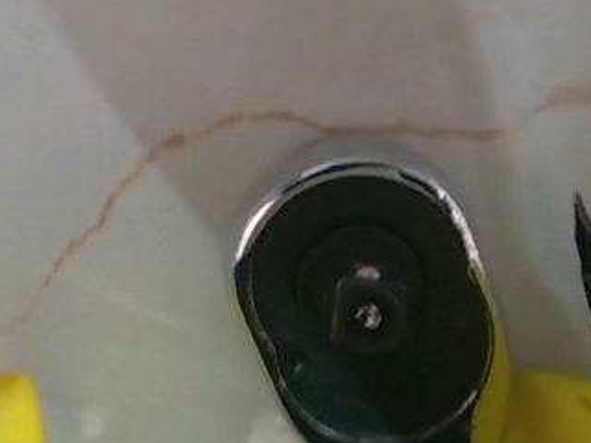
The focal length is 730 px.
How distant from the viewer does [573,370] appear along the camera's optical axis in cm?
9.3

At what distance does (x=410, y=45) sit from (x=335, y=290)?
0.029 metres

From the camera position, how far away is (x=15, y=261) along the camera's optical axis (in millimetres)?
92

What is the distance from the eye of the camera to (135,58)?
0.082 metres

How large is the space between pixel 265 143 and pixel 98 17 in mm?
24

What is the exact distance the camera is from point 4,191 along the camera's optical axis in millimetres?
89

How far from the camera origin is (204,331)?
0.094 metres

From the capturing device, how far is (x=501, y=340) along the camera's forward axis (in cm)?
8.0

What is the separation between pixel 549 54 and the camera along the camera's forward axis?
8.0 cm

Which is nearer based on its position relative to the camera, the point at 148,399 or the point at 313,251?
the point at 313,251

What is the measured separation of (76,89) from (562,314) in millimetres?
64

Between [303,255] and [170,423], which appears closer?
[303,255]

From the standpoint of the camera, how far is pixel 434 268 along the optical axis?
73 mm

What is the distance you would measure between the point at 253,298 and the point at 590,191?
0.041 m

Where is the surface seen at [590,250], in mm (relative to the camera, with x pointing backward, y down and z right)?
(-87, 3, 34)

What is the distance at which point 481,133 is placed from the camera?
0.273ft

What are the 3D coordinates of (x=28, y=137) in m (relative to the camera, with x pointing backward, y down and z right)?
(-0.086, -0.010, -0.032)

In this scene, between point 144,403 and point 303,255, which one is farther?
point 144,403

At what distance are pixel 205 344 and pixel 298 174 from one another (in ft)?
0.099

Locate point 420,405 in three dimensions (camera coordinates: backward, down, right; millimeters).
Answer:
(-78, 19, 13)
